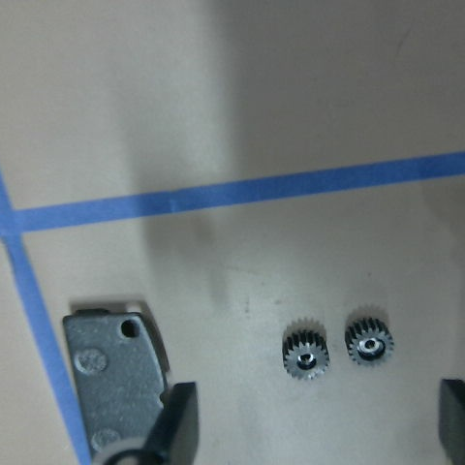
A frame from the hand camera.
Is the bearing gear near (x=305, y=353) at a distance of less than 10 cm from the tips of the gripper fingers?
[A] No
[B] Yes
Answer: B
